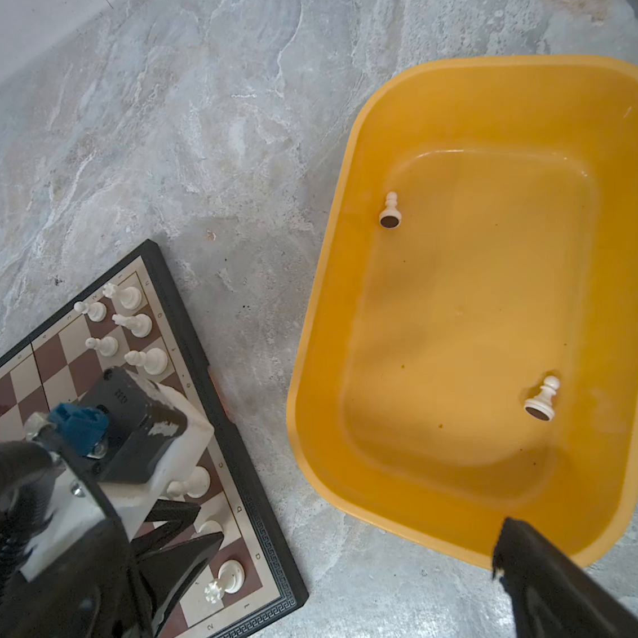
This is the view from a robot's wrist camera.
Which vertical edge of the picture, left or right, is furthest from the yellow tub located at column 529, row 153? Answer in JSON.
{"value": "left"}

With x increasing rightward, is the step dx from the yellow tub located at column 529, row 153 to the image centre positive? Answer in JSON.
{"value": "no"}

A stop to keep the pawn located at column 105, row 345 from being shoved away by the gripper should go on which side of the pawn, left or right, in the camera's view? Answer in JSON.
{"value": "left"}

Which vertical rule-of-thirds line is the pawn nearer to: right or left? Answer in JSON.
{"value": "left"}

